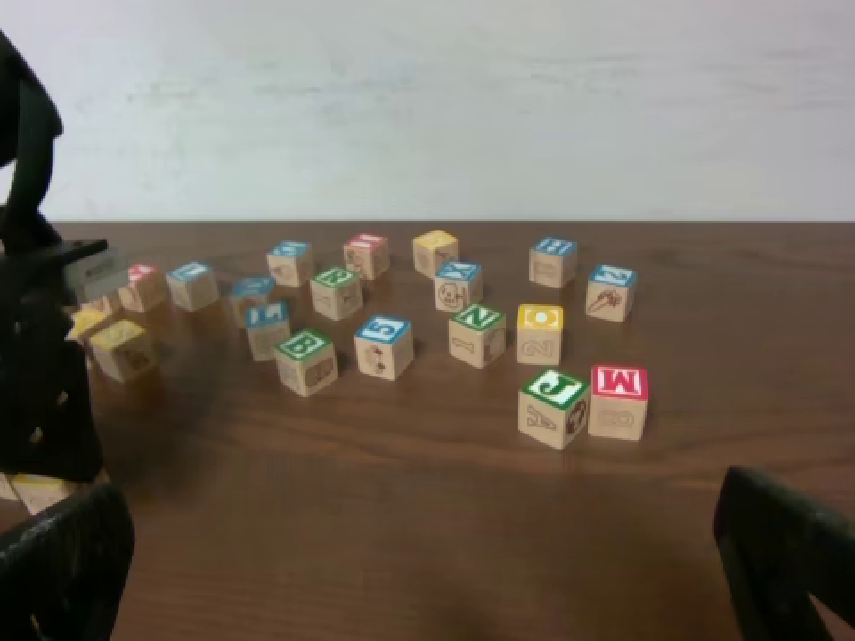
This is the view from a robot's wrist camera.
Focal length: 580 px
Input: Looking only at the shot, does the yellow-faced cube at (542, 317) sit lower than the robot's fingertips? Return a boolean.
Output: False
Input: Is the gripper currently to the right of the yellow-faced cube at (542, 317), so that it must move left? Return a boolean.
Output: False
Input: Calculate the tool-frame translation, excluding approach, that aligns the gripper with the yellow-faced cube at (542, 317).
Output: 3.4 inches to the right, 3.6 inches down
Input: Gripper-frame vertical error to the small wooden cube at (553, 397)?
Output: 4.1 inches down
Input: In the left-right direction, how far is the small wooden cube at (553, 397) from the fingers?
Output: 3.1 inches to the right
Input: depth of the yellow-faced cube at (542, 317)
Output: ~15.4 inches
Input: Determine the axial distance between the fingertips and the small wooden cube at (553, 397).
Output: ~8.0 inches
